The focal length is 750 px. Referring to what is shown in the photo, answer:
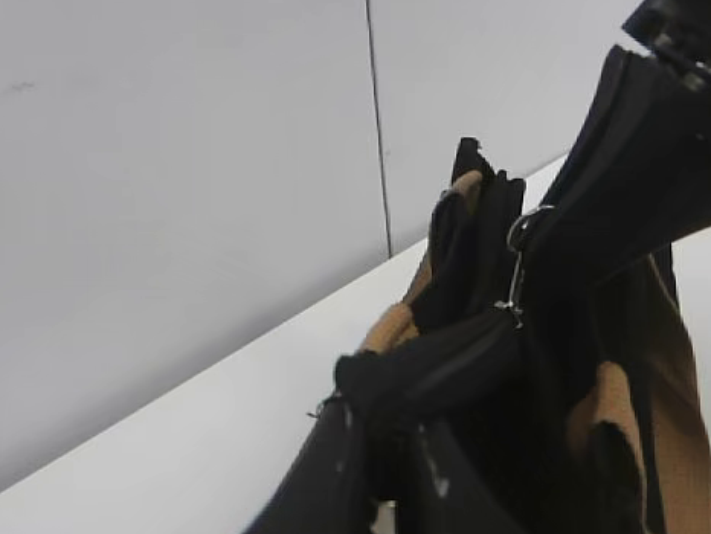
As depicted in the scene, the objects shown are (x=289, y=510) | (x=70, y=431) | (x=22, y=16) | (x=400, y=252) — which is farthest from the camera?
(x=400, y=252)

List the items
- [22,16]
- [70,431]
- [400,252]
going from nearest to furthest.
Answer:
[22,16]
[70,431]
[400,252]

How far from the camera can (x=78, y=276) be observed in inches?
18.03

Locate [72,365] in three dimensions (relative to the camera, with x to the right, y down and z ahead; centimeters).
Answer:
(-17.9, 6.2, 48.1)

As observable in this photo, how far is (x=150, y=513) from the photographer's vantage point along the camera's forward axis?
0.421m

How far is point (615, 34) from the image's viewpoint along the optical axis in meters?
0.709

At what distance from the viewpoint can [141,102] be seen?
0.435 meters

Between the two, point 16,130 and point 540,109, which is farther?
point 540,109

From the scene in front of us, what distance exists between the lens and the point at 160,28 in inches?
16.69

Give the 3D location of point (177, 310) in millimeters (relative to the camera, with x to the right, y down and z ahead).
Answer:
(-122, 30, 516)

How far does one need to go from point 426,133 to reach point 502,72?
9.1 centimetres

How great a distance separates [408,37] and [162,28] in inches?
7.58

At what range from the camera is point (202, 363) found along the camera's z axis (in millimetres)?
549

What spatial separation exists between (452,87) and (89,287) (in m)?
0.316

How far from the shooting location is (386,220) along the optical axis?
24.23 inches

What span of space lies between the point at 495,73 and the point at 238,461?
37.8 cm

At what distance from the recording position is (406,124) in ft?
1.910

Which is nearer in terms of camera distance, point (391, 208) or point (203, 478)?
point (203, 478)

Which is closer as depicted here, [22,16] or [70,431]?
[22,16]

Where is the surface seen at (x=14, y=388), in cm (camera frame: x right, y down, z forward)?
(-20.7, 7.4, 46.2)

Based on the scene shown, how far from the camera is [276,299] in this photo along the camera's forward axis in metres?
0.571

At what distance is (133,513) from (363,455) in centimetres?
36.4

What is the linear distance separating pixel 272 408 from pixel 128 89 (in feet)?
0.693
